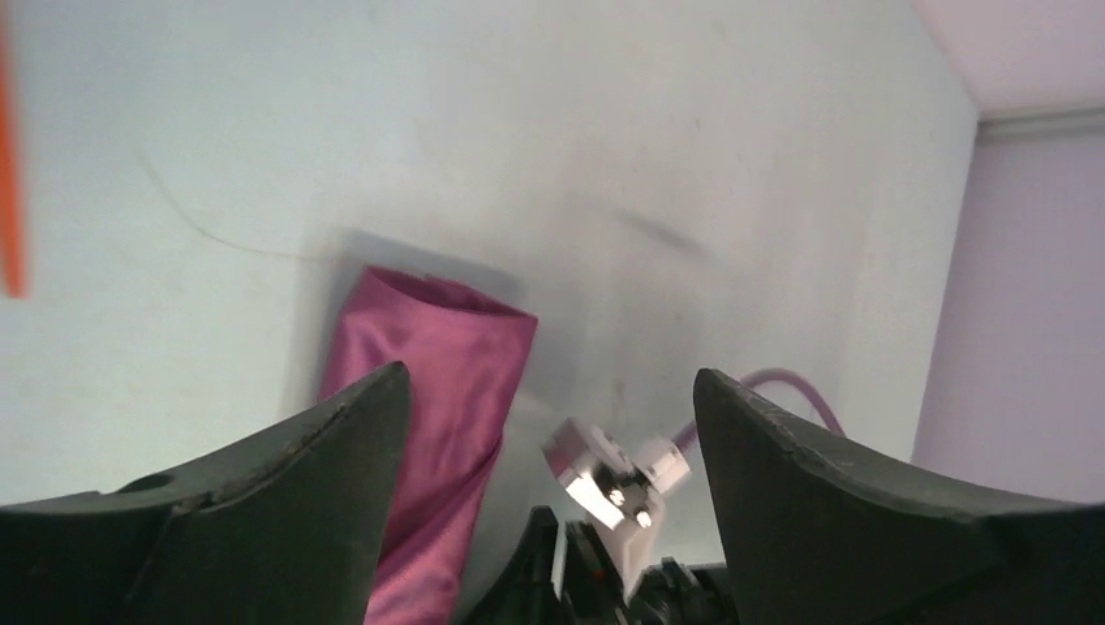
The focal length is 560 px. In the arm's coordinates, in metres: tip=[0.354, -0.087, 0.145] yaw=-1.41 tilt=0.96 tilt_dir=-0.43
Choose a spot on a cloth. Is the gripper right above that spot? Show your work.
Cloth: pixel (424, 322)
Going straight down, the gripper lands at: (380, 329)
Gap right in the picture ≈ 0.020 m
Gap up in the picture ≈ 0.002 m
Picture right, in the arm's axes = (cos(yaw), sin(yaw)) = (cos(-1.41), sin(-1.41)) = (0.160, -0.987)
Picture up, in the arm's axes = (-sin(yaw), cos(yaw)) = (0.987, 0.160)
Move = gap right · picture right + gap up · picture up = 0.020 · (0.160, -0.987) + 0.002 · (0.987, 0.160) = (0.005, -0.019) m
New position = tip + move = (0.354, -0.087) + (0.005, -0.019) = (0.359, -0.106) m
Distance to move = √(0.005² + (-0.019)²) = 0.01965 m
Lined up (within 0.02 m)? 0.01965 < 0.02, so yes
